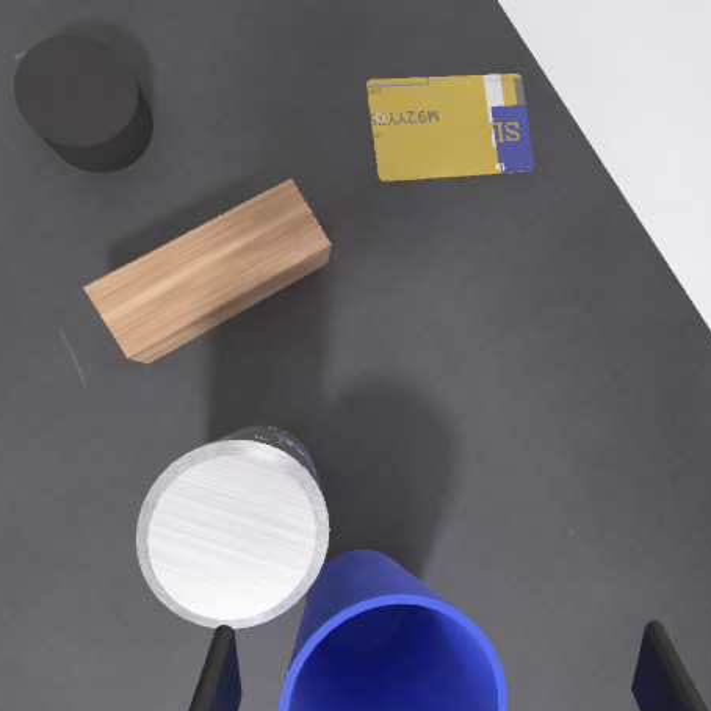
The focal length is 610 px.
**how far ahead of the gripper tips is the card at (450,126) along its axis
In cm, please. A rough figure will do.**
About 27 centimetres.

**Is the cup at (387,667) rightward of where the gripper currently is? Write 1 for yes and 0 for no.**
0

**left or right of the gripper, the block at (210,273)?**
Left.

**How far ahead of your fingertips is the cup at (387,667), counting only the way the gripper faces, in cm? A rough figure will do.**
About 13 centimetres.

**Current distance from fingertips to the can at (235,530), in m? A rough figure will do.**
About 0.08 metres.

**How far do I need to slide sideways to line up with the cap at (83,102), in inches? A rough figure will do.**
6 inches to the left.

